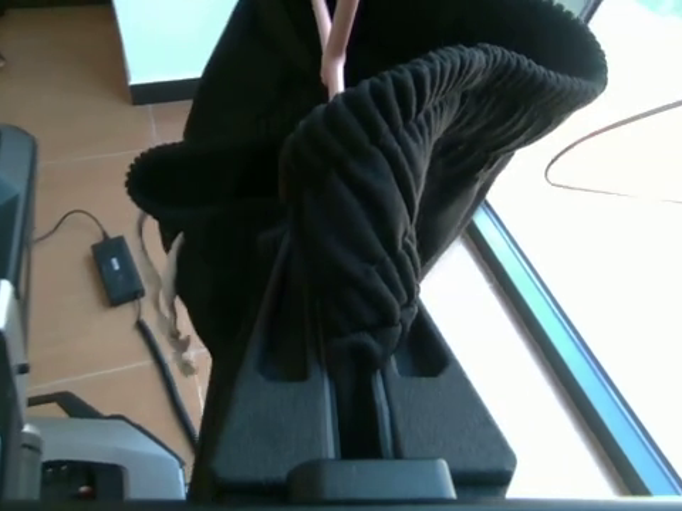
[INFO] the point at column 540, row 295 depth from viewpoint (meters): 1.362
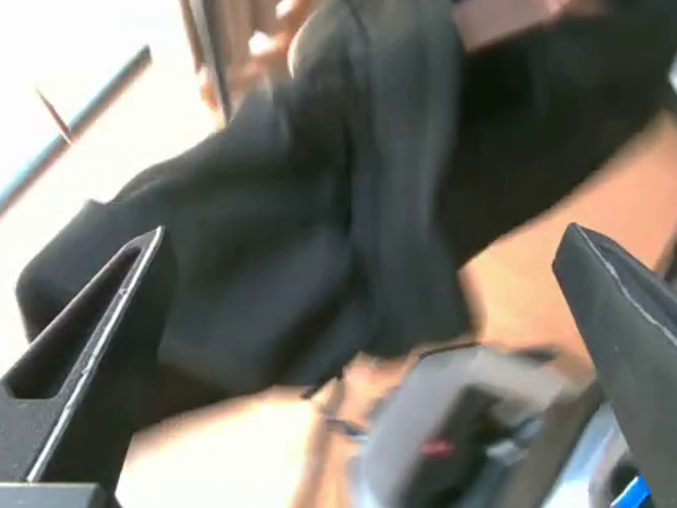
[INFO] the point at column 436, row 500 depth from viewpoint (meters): 0.931
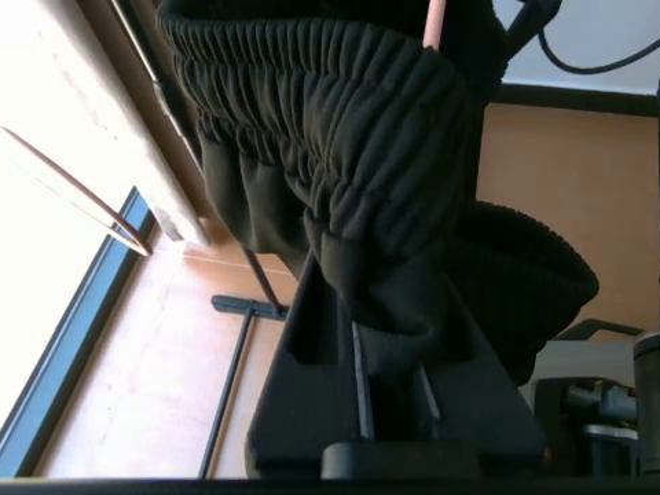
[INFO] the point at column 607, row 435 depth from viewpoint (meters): 0.859
